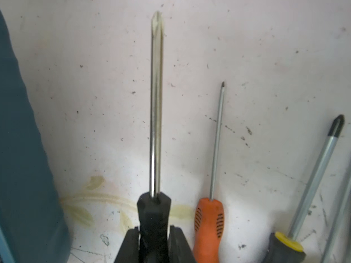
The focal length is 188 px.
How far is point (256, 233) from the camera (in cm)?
12.5
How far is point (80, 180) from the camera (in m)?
0.16
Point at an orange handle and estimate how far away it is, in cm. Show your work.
Location: (208, 222)
Edges: (194, 244), (219, 245)
Span in pixels = √((219 − 194)² + (245 − 244)²) = 25 px
True span ≈ 1.5 cm
Depth = focal length × true span ÷ span in pixels = 188 × 1.5 ÷ 25 = 11.3 cm
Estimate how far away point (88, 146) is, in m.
0.16
